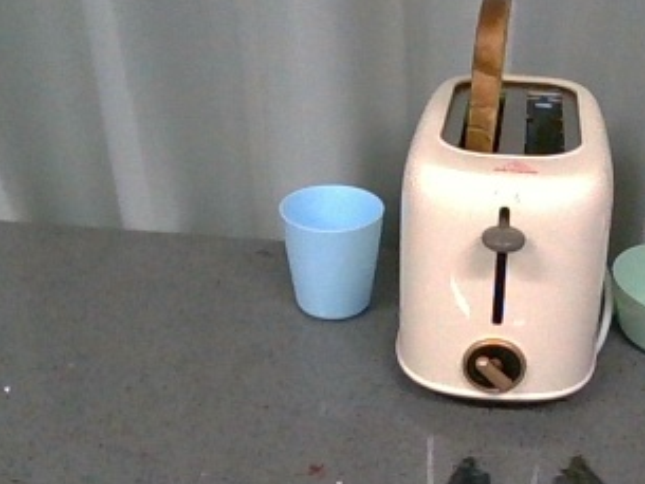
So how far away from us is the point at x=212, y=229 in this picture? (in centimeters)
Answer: It's 80.0 cm away.
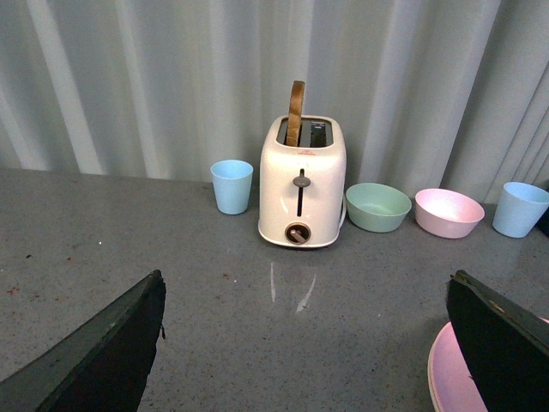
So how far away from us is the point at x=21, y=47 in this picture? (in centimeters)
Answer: It's 65.8 cm away.
